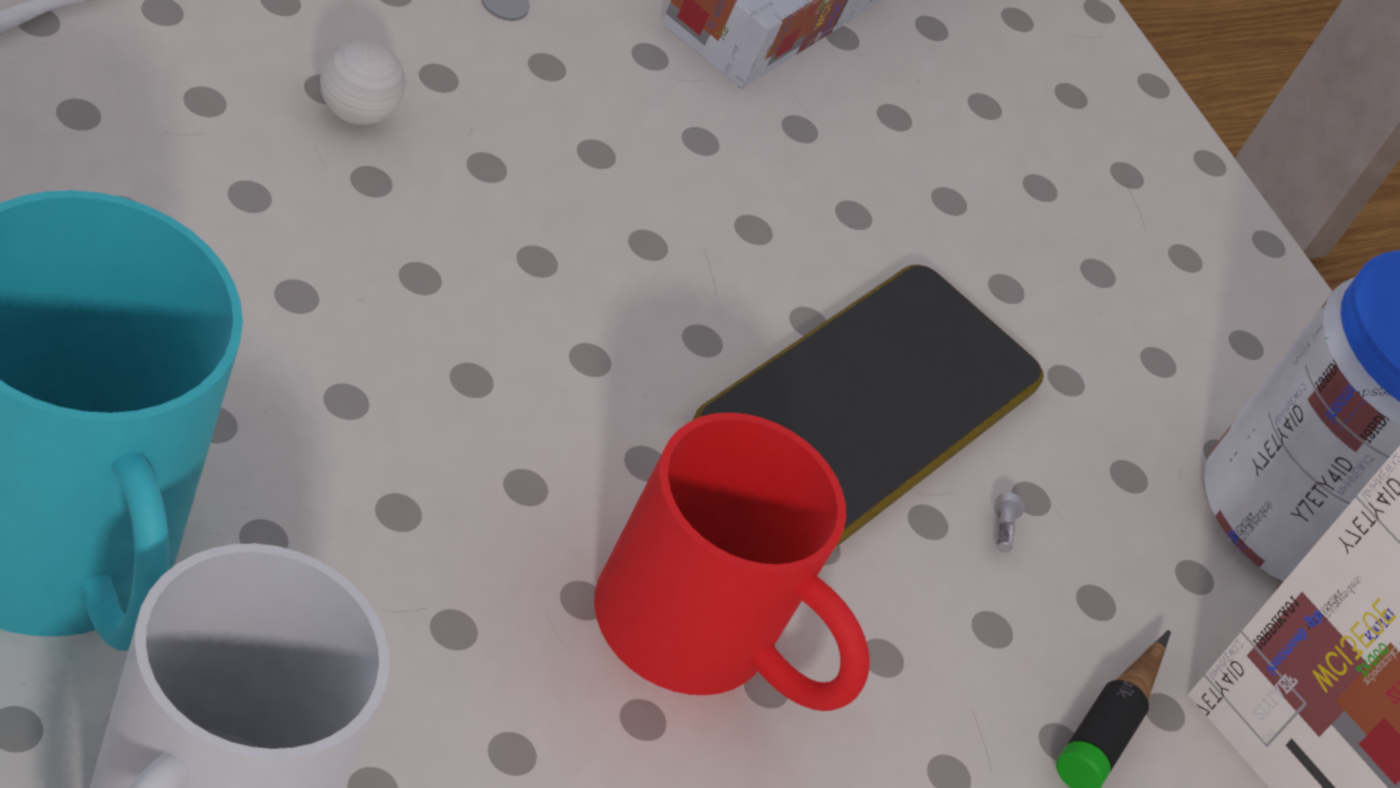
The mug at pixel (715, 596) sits 83.4cm from the camera.
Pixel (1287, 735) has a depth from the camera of 92.0cm.
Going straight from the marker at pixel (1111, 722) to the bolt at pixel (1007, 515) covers 10.0cm.
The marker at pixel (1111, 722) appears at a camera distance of 90.7cm.
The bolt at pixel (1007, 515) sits 97.0cm from the camera.
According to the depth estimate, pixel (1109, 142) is 115.4cm from the camera.
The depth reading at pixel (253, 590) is 74.5cm.
